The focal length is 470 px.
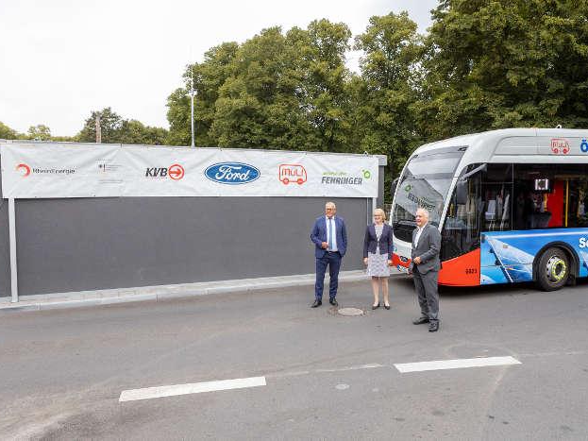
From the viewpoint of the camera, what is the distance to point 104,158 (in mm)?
9985

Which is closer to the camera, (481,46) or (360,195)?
(360,195)

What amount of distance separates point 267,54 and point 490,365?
92.8ft

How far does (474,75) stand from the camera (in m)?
22.1

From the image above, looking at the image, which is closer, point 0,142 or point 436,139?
point 0,142

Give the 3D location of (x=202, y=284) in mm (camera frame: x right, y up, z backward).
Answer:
(-2040, -1432, -10597)

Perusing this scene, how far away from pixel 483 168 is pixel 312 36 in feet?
83.6

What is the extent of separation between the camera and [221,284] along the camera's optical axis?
10556 mm

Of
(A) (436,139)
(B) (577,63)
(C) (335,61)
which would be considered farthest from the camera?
(C) (335,61)

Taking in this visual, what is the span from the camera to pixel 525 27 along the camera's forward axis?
18.6 m

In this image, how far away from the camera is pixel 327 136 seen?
29741 millimetres

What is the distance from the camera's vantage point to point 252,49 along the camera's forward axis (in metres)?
31.0

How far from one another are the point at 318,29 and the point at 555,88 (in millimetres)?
17242

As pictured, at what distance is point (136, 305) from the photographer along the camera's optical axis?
29.5 feet

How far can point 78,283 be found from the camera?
991 cm

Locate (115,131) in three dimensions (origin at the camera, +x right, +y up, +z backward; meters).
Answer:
(-26.47, 13.18, -70.82)

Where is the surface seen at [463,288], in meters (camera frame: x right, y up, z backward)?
(3.62, -1.45, -9.99)

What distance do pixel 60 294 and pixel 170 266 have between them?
2220 millimetres

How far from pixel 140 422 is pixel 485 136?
770 centimetres

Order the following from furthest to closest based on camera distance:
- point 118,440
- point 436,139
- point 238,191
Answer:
point 436,139, point 238,191, point 118,440

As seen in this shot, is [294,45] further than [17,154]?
Yes

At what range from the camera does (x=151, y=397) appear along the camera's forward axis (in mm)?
4674

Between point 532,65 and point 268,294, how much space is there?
15343 millimetres
